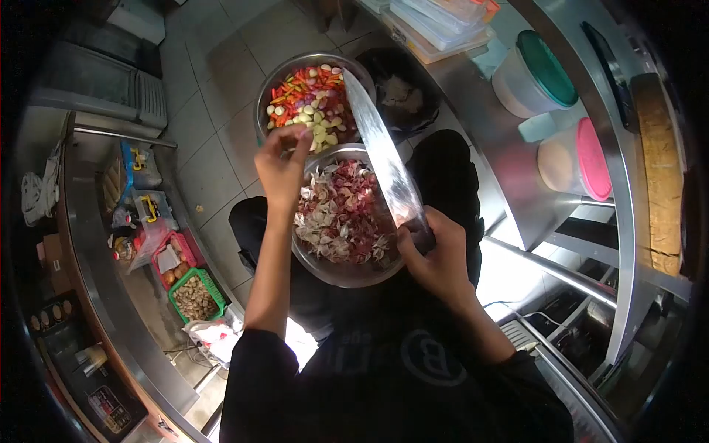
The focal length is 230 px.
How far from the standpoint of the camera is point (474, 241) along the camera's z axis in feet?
1.450

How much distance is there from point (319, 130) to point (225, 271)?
1.034 m

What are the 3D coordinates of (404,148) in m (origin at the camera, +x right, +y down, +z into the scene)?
(0.190, -0.272, 0.789)

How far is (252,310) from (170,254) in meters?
0.926

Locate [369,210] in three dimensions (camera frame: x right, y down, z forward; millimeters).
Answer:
(36, -28, 508)

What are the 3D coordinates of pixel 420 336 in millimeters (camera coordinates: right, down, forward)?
(100, 168, 295)

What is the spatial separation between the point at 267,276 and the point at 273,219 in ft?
0.297

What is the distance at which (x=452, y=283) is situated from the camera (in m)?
0.271

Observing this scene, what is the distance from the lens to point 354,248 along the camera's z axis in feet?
1.709

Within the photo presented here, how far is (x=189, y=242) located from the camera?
0.928 m

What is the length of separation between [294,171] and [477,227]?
0.382 metres

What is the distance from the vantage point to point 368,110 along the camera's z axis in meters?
0.220

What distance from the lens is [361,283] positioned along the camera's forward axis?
44.9cm

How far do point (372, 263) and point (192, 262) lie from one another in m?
0.907

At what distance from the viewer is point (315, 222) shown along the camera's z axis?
48.3cm

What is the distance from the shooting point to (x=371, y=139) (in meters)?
0.247

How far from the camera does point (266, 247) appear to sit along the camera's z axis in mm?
330
